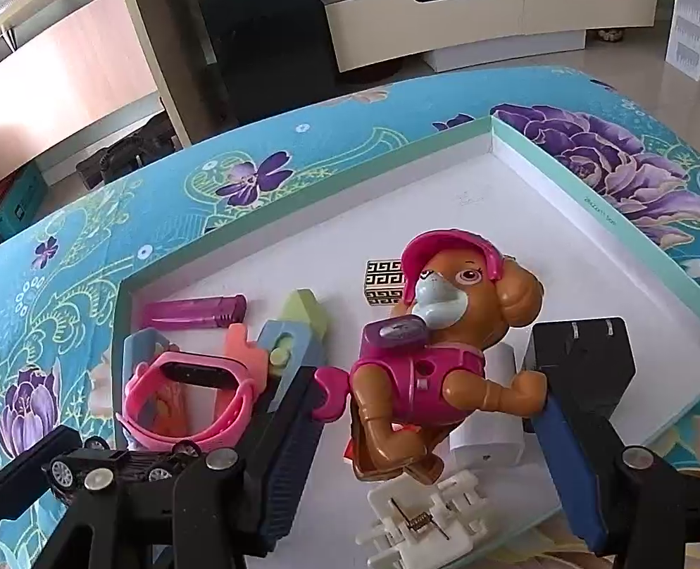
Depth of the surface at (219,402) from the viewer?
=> 0.204 m
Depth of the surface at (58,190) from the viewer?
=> 1.478 m
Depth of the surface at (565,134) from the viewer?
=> 0.292 m
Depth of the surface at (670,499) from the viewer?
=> 0.054 m
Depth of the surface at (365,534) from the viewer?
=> 0.140 m
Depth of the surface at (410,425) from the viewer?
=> 0.105 m
